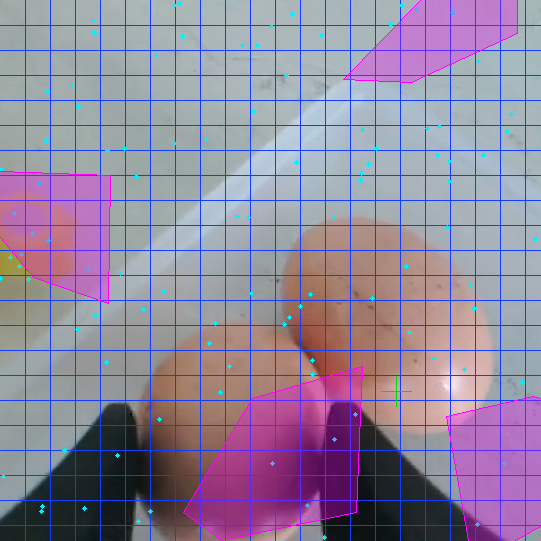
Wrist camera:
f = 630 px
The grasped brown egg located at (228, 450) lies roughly 0.7 inches from the fingertips.
